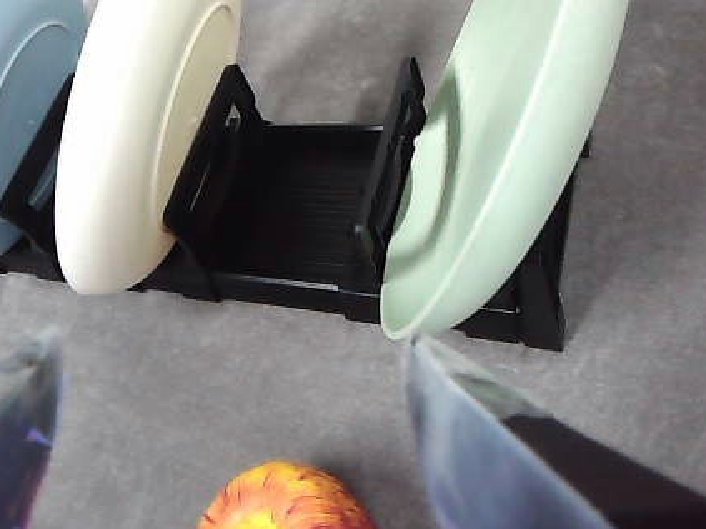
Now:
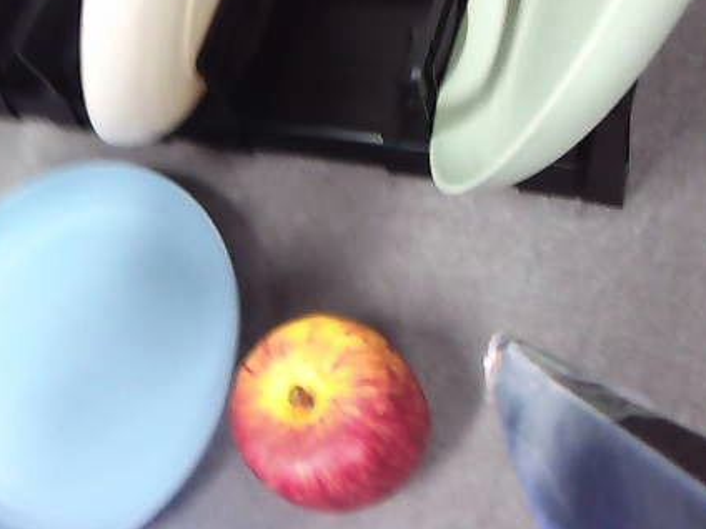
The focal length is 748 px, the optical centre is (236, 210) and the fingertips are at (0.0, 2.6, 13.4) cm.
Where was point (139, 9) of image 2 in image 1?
[105, 175]
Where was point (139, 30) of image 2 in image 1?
[106, 194]
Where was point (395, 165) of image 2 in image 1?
[352, 311]
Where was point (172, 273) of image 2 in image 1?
[144, 421]
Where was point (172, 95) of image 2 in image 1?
[140, 249]
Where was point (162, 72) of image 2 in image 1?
[129, 229]
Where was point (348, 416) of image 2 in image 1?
out of view
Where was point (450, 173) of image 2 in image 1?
[396, 319]
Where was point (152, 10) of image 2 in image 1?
[118, 176]
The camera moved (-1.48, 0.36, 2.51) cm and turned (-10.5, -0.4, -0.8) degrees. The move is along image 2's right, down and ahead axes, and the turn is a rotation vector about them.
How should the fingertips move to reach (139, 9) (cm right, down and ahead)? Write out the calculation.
Same point in image 1: (105, 175)
Lens distortion: small
With the camera's turn undone = (105, 175) rotated by (10.5, 0.4, 0.8) degrees = (109, 33)
Shift in x = 109 - 139 = -30 px
Pixels from centre = 109 - 236 = -127 px
Depth = (focal length * move right - pixels from centre * move ahead) / shift = (748 * (-1.48) - (-127) * 2.51) / (-30) = (-1107.04 - (-318.77)) / (-30) = -788.27 / (-30) = 26.3 cm
Right of the camera = (x - centre x) * depth / focal length = (139 - 236) * 26.3 / 748 = -3.4 cm
Down from the camera = (y - centre y) * depth / focal length = (9 - 210) * 26.3 / 748 = -7.1 cm
From the fingertips = (right, down, depth) - fingertips = (-3.4, -7.1, 26.3) - (0.0, 2.6, 13.4) = (-3.4, -9.7, 12.9) cm
If I closed now, would that point be between the fingertips? no
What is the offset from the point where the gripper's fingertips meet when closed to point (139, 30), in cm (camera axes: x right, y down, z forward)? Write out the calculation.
Same point in image 1: (106, 194)
Lens distortion: small
With the camera's turn undone = (106, 194) rotated by (10.5, 0.4, 0.8) degrees = (110, 53)
Shift in x = 110 - 139 = -29 px
Pixels from centre = 110 - 236 = -126 px
Depth = (focal length * move right - pixels from centre * move ahead) / shift = (748 * (-1.48) - (-126) * 2.51) / (-29) = (-1107.04 - (-316.26)) / (-29) = -790.78 / (-29) = 27.3 cm
Right of the camera = (x - centre x) * depth / focal length = (139 - 236) * 27.3 / 748 = -3.5 cm
Down from the camera = (y - centre y) * depth / focal length = (30 - 210) * 27.3 / 748 = -6.6 cm
From the fingertips = (right, down, depth) - fingertips = (-3.5, -6.6, 27.3) - (0.0, 2.6, 13.4) = (-3.5, -9.2, 13.9) cm
If I closed now, would that point be between the fingertips? no
